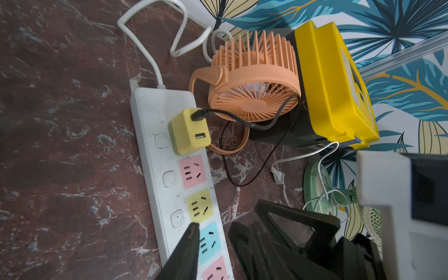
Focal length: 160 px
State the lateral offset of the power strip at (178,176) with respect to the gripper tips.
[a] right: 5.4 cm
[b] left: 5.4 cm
b
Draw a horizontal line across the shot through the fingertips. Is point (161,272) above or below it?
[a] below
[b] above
a
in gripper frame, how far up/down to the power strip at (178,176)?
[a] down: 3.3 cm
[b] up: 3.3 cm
a
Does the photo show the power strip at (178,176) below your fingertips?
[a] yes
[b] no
b
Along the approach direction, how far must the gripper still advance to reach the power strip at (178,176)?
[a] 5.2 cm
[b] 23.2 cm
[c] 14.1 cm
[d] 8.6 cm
d
